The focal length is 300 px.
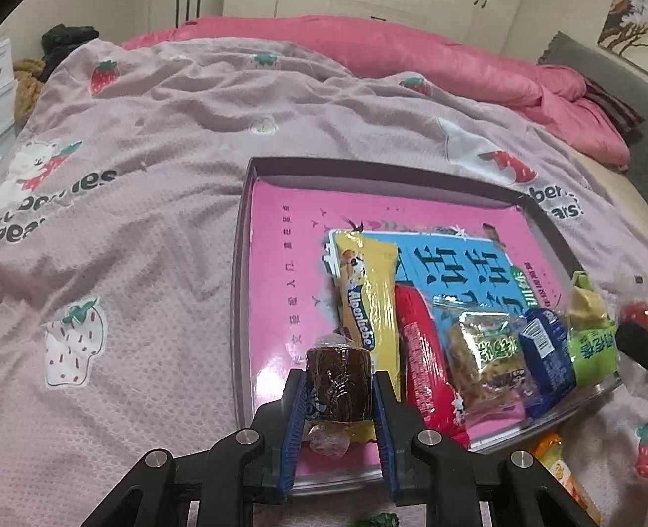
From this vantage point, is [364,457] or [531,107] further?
[531,107]

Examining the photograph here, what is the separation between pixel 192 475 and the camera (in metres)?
0.061

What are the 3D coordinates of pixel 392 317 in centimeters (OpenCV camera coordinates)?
(3.5, 2.7, 15.1)

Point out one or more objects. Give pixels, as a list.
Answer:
- tray (245, 278)

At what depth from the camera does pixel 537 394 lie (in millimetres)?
146

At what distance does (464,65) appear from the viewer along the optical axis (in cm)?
59.5

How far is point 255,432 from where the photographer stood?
7.5 cm

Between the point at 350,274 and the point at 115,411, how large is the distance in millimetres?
149

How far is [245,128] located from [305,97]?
0.111 meters

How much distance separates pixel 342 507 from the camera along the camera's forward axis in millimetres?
111

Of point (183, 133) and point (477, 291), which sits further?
point (183, 133)

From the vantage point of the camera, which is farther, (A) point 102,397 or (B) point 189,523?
(A) point 102,397

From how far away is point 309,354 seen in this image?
11.3 centimetres

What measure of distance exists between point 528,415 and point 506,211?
0.731 ft

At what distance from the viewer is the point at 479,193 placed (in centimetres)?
28.3

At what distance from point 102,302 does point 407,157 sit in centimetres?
33.3

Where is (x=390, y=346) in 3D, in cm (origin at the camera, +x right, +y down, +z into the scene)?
(3.2, 3.9, 14.0)

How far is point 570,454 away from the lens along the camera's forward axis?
12.9 centimetres
